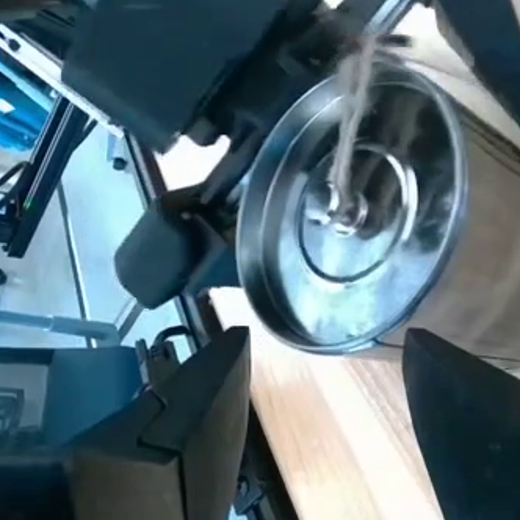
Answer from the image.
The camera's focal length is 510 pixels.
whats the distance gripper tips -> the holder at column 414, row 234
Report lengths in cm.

3.5 centimeters

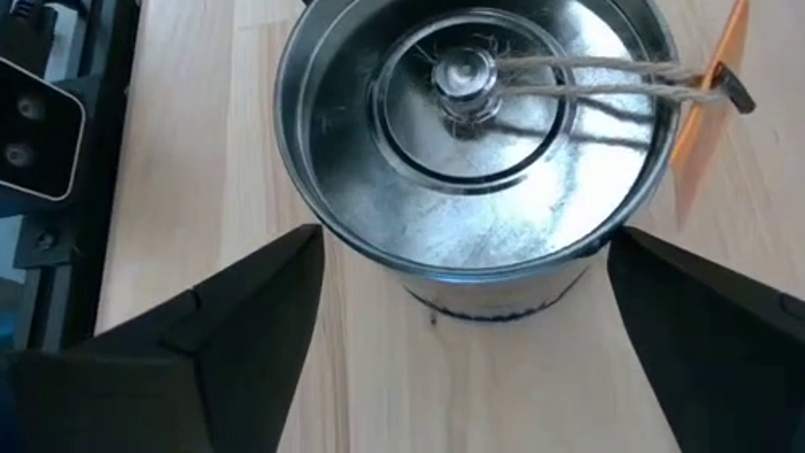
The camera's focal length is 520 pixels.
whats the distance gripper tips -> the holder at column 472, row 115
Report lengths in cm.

2.8 centimeters

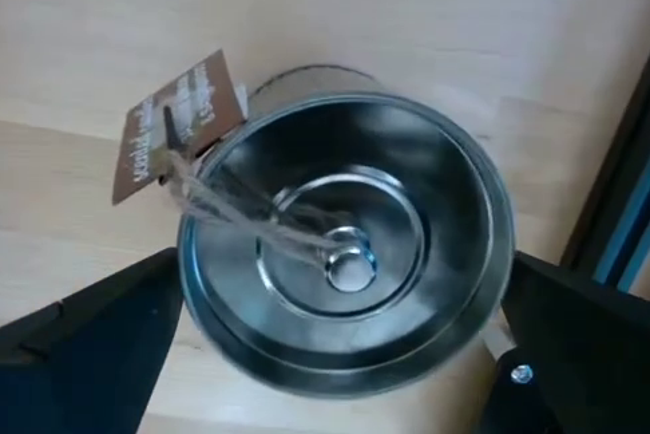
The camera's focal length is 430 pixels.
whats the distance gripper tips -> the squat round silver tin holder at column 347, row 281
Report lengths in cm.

1.5 centimeters

